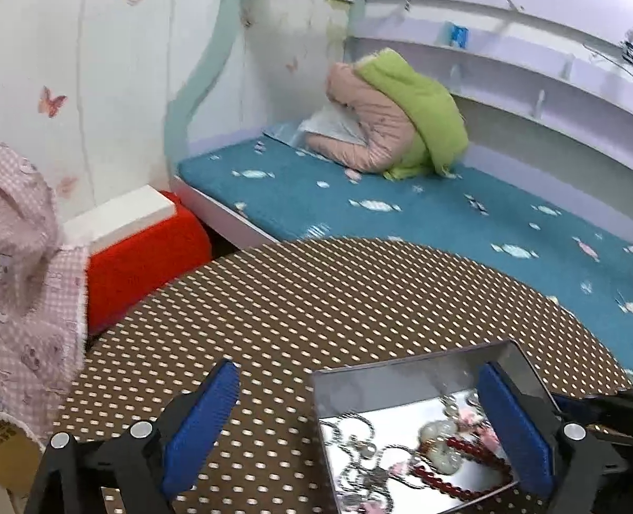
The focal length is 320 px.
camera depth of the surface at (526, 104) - 117.2 centimetres
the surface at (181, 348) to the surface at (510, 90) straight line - 165.6 centimetres
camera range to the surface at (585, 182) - 112.2 centimetres
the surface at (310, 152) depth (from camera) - 149.4 centimetres
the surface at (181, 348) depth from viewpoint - 26.0 centimetres
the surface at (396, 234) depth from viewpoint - 95.7 centimetres
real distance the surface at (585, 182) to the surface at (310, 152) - 136.6 centimetres
